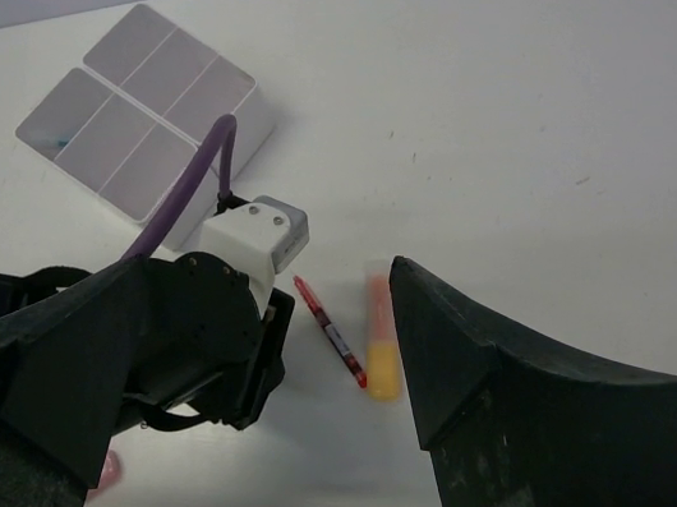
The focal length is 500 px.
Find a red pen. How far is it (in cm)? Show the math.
Position in the image: (307, 294)
Opposite edges: (296, 276), (366, 386)
Size in the image = √((366 − 296)² + (386 − 276)²) = 130 px
Physical size ≈ 11.4 cm
Depth = focal length × physical size ÷ size in the image = 500 × 11.4 ÷ 130 = 43.8 cm
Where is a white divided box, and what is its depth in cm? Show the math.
Position in the image: (123, 124)
Opposite edges: (97, 194), (205, 46)
Size in the image = √((205 − 97)² + (194 − 46)²) = 183 px
Physical size ≈ 18.6 cm
Depth = focal length × physical size ÷ size in the image = 500 × 18.6 ÷ 183 = 50.8 cm
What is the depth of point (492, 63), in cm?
52.3
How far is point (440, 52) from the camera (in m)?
0.549
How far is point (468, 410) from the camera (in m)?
0.086
